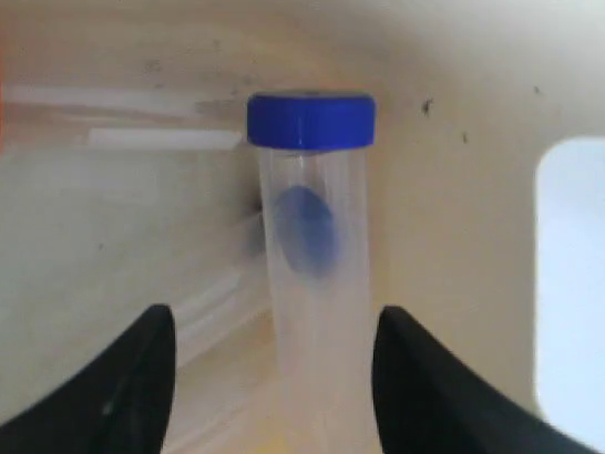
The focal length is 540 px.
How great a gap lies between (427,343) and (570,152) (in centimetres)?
5.9

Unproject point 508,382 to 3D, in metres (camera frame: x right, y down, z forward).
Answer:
(0.055, 0.042, 0.153)

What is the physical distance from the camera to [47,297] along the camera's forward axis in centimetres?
16.5

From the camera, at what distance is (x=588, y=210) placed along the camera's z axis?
12.8 centimetres

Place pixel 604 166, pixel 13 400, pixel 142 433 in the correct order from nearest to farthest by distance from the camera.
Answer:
pixel 142 433, pixel 604 166, pixel 13 400

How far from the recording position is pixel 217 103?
185 mm

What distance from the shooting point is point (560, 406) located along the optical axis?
14.3 cm

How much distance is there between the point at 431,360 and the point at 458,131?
2.90 inches

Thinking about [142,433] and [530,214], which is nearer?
[142,433]

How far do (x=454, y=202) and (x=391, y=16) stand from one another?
0.053 metres

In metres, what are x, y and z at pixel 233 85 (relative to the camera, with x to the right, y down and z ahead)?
(-0.024, -0.049, 0.187)

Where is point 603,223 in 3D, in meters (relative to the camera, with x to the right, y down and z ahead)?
(0.067, -0.001, 0.127)

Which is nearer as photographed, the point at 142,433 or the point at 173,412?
the point at 142,433

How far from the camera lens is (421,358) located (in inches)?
3.78

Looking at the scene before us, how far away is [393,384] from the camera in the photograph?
0.109m

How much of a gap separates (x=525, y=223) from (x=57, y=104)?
13.2 cm

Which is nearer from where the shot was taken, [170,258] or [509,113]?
[509,113]

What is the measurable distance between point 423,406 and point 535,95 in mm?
76

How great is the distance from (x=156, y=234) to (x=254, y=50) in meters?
0.071

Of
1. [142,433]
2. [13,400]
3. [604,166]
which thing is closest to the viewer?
[142,433]

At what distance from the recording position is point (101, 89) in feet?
0.531

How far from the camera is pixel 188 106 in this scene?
0.588ft

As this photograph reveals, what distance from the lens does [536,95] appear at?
12.6 cm
